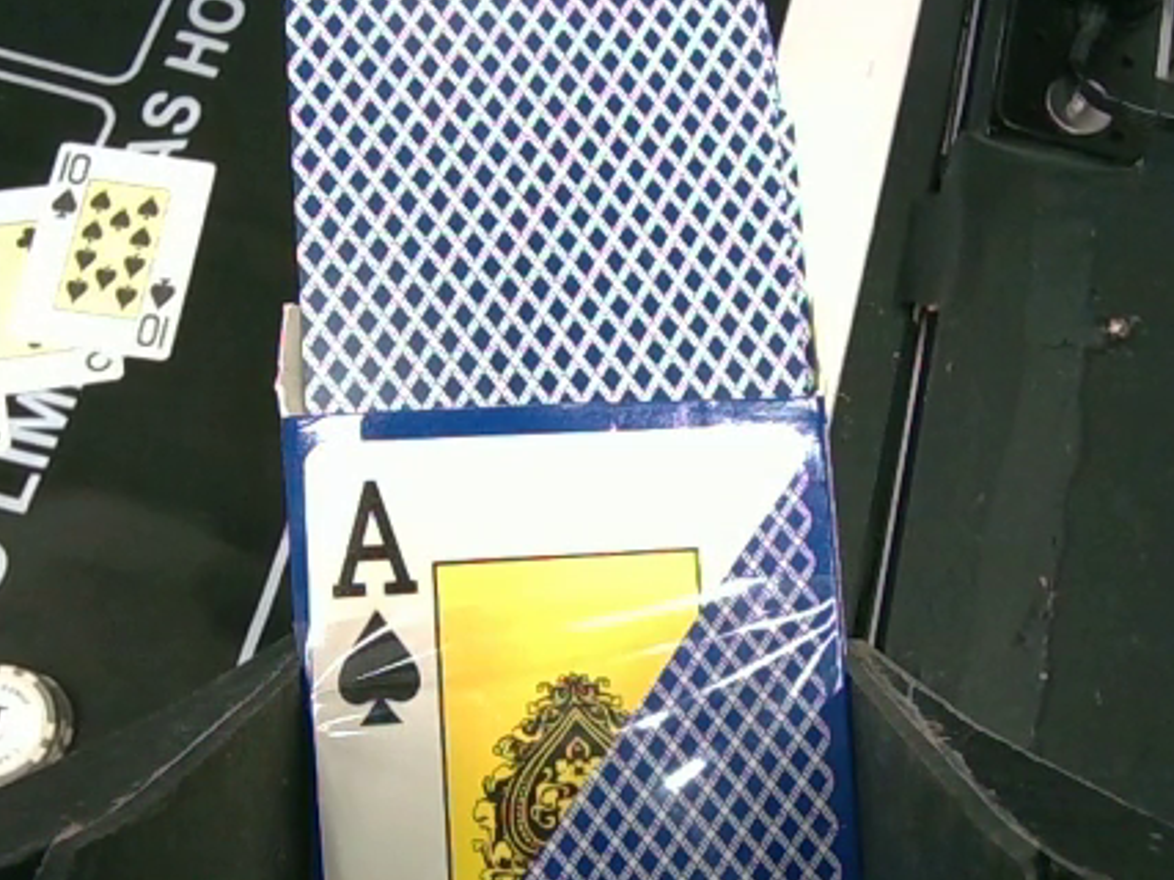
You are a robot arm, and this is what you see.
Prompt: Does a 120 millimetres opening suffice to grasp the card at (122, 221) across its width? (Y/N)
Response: Y

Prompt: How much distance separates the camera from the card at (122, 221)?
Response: 0.426 metres.

